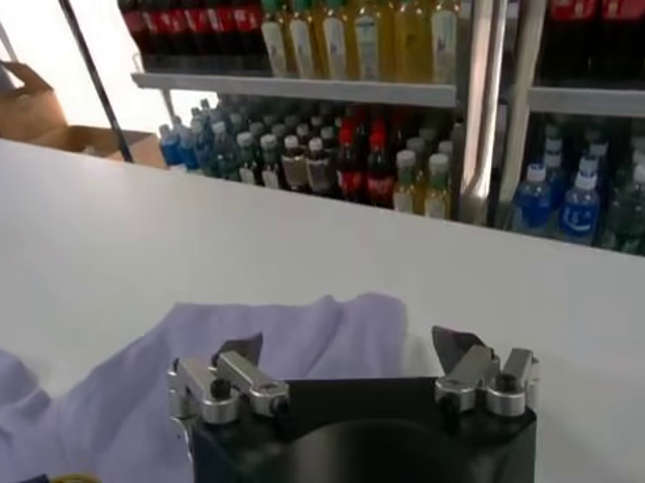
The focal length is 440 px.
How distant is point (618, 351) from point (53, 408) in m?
0.29

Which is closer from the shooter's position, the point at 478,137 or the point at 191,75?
the point at 478,137

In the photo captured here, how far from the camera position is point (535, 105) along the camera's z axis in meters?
0.70

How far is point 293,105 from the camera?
3.989ft

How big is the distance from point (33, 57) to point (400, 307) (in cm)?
305.9

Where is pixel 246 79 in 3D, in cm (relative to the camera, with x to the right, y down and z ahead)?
(-17.0, -36.4, 98.8)

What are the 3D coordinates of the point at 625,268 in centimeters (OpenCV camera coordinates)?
(18.1, 1.6, 25.1)

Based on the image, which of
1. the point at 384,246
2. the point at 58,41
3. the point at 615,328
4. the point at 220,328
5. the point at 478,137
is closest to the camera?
the point at 615,328

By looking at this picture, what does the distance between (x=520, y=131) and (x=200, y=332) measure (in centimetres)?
68.9

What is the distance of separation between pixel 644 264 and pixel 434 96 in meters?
0.60

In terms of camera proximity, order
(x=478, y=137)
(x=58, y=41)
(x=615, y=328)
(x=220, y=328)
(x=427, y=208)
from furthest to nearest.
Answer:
(x=58, y=41), (x=427, y=208), (x=478, y=137), (x=220, y=328), (x=615, y=328)

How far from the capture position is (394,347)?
231 millimetres

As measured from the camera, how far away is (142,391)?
0.763 ft

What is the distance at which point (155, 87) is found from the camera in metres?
1.17

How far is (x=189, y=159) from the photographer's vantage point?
1.25 metres

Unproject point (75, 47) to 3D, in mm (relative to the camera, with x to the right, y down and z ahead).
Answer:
(-1278, -1003, 2301)

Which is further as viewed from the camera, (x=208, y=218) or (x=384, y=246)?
(x=208, y=218)

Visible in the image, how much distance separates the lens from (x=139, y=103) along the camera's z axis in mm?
2267

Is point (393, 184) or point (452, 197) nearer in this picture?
point (452, 197)

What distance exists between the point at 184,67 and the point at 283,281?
96.8cm

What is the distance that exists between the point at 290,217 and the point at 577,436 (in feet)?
0.79

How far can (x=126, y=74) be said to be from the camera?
2.19 meters

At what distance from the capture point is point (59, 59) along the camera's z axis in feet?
7.95
